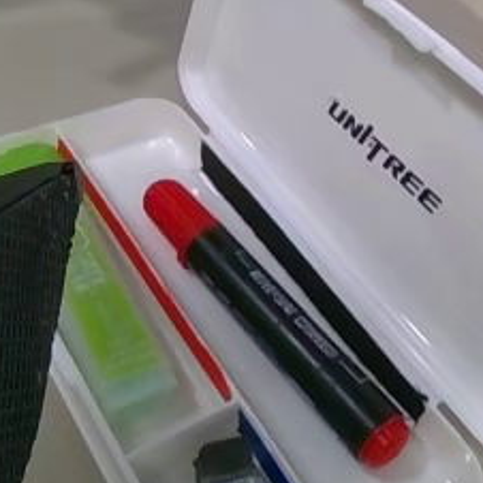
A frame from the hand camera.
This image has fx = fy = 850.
### Quick check: width of the red marker at (347, 398) in centimetres?
1.7

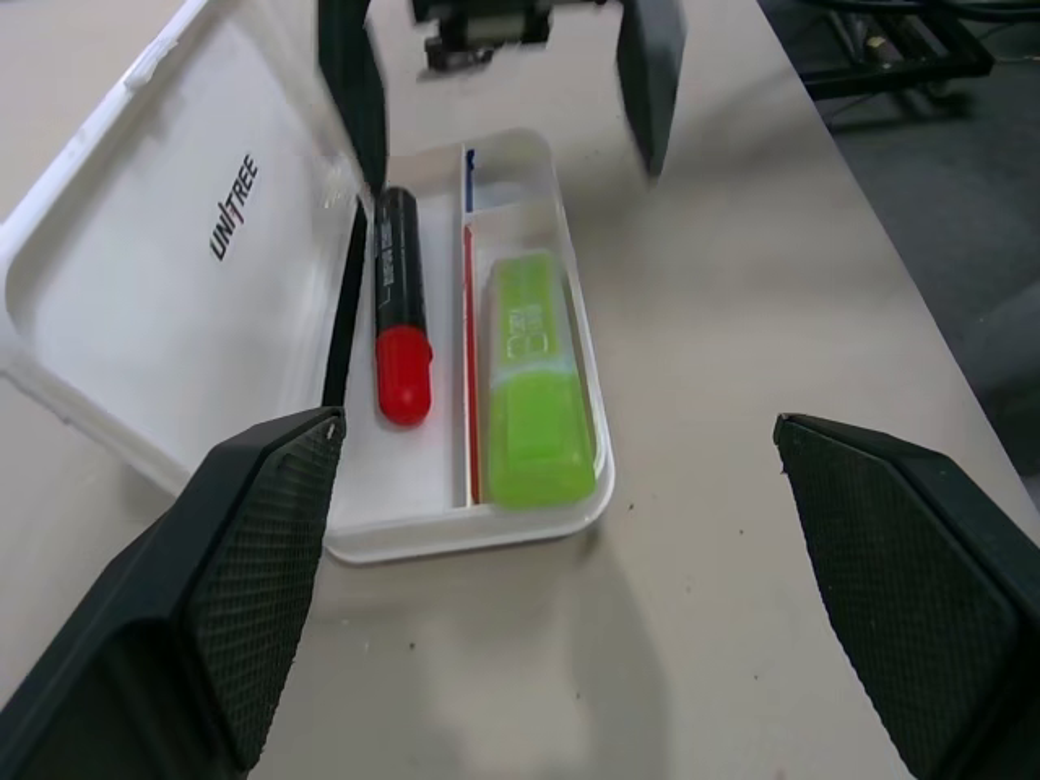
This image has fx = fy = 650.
### Quick check: width of the lime-green highlighter at (540, 446) in centimetres?
2.6

